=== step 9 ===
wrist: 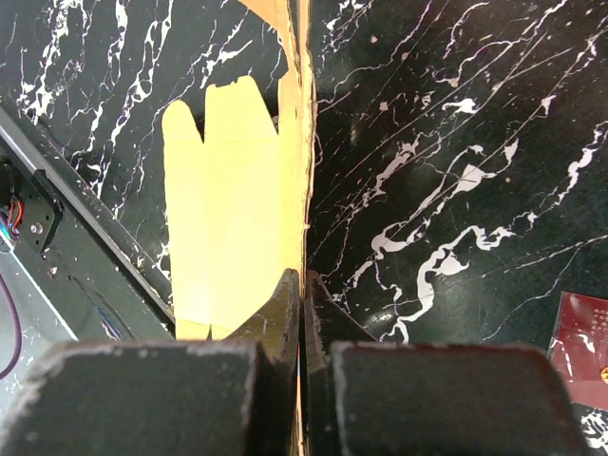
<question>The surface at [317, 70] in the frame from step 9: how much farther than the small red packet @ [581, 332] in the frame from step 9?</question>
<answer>around 58 mm</answer>
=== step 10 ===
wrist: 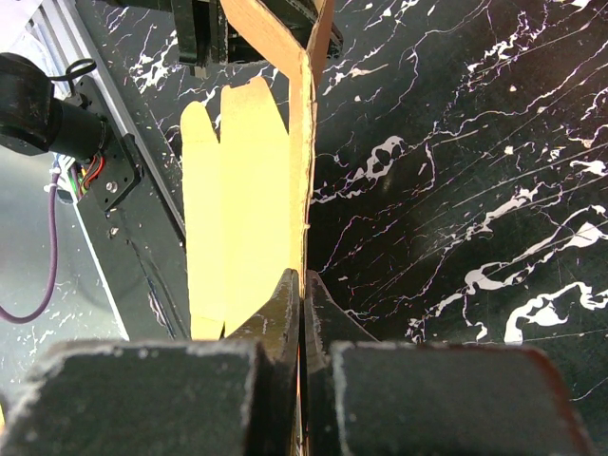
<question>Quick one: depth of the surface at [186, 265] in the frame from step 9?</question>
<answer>around 360 mm</answer>
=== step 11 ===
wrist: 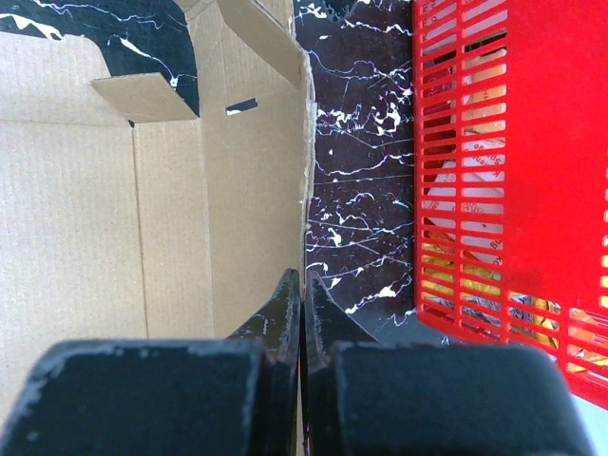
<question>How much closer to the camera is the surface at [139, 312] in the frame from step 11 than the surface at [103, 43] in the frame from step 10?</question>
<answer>264 mm</answer>
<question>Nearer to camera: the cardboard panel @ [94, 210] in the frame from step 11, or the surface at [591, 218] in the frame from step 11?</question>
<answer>the cardboard panel @ [94, 210] in the frame from step 11</answer>
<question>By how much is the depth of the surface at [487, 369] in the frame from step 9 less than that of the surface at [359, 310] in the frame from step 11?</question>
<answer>355 mm</answer>
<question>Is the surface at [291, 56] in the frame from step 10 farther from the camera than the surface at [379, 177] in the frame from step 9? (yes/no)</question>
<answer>no</answer>
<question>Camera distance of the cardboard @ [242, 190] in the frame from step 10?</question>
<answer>around 342 mm</answer>
